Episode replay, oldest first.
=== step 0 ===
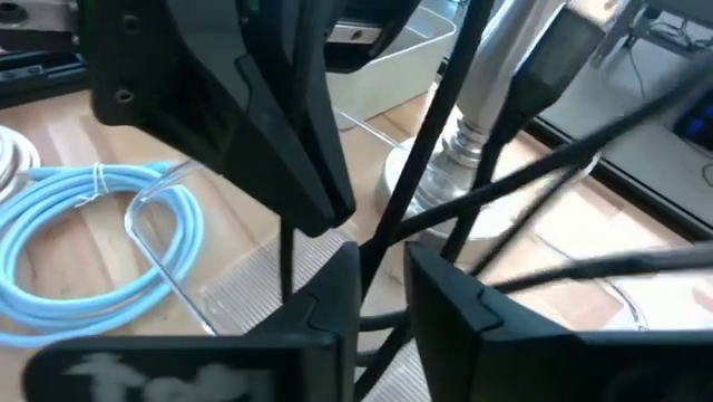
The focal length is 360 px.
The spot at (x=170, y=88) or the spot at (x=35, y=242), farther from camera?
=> the spot at (x=35, y=242)
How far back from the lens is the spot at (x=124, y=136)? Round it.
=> 14 inches
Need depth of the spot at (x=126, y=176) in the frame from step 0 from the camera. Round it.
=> 12 inches
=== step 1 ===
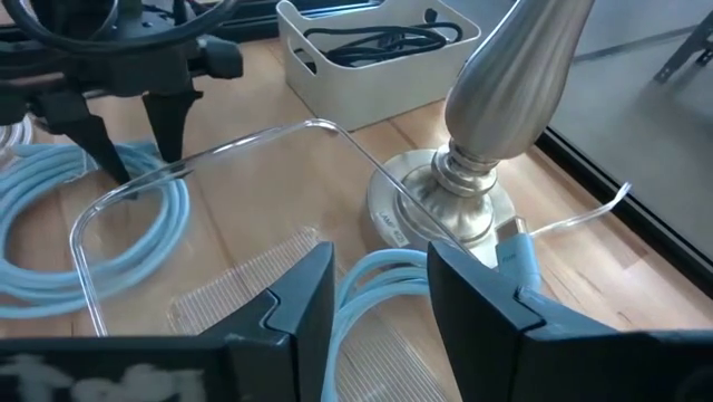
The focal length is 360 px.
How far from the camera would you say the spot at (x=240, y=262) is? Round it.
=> 11 inches
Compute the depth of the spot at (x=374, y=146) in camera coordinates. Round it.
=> 15 inches
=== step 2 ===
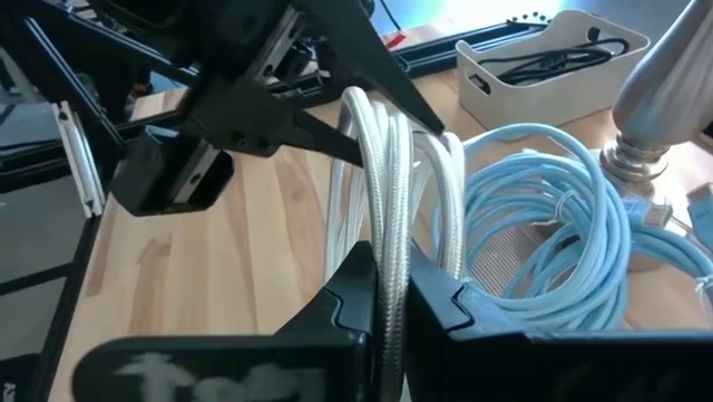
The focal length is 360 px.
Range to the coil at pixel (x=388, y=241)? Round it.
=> 3 inches
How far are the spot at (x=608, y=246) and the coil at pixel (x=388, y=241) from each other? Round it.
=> 8 inches
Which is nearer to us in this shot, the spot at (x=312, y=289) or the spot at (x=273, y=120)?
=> the spot at (x=273, y=120)
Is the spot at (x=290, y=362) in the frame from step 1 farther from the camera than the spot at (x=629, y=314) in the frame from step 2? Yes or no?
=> no
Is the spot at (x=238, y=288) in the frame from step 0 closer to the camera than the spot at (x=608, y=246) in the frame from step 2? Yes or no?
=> no
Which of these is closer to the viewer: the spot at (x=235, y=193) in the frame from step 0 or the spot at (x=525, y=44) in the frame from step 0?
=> the spot at (x=525, y=44) in the frame from step 0
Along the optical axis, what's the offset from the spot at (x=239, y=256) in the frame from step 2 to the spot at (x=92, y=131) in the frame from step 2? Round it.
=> 4 inches
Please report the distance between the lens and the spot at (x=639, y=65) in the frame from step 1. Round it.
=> 101 inches
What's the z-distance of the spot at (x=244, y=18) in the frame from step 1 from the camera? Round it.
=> 18 inches
